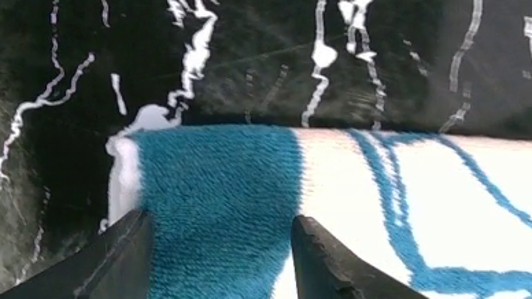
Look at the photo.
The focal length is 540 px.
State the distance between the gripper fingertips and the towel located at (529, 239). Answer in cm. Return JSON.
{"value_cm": 11.9}
